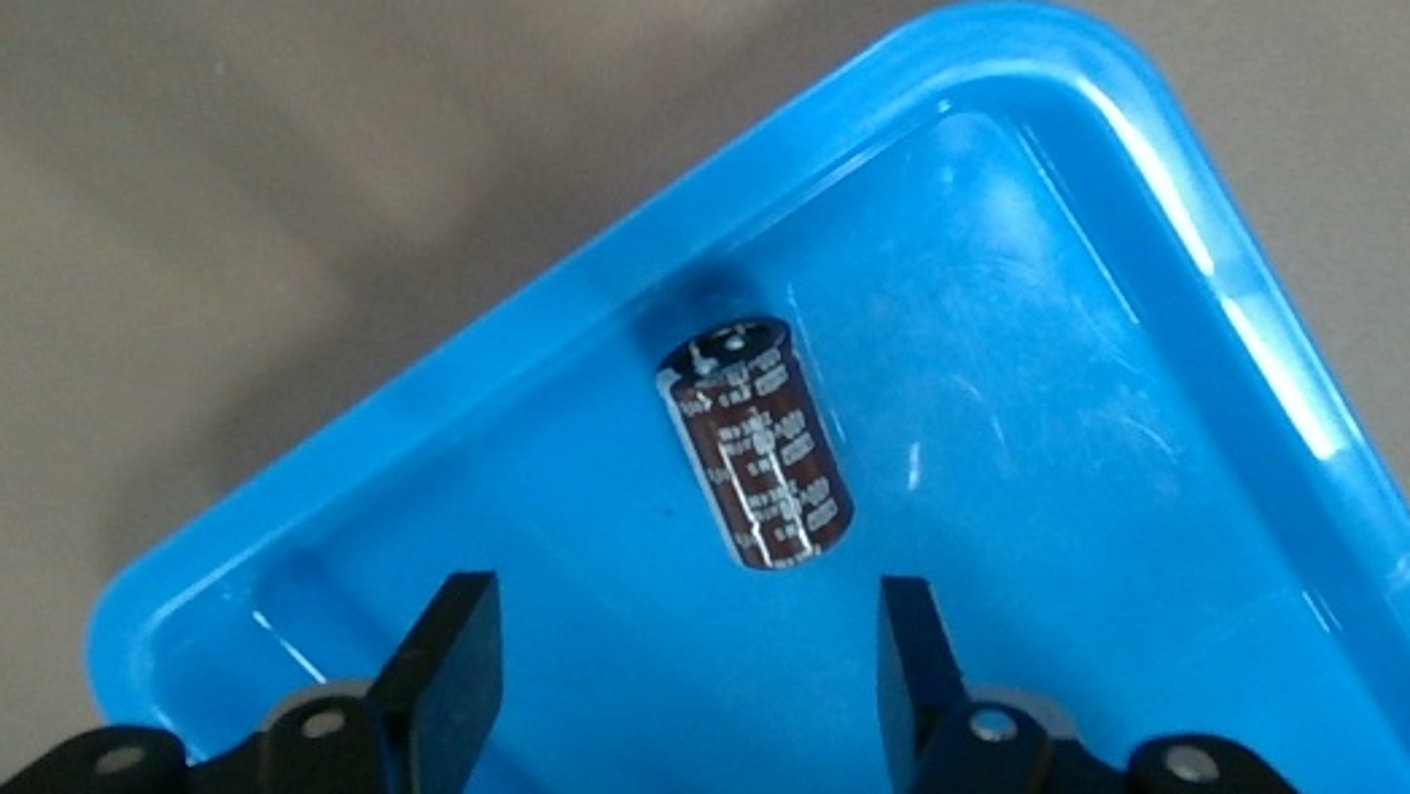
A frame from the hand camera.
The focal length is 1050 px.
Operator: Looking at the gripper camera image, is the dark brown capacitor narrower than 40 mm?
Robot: Yes.
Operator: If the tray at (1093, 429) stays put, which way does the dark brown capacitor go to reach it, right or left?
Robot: Right.
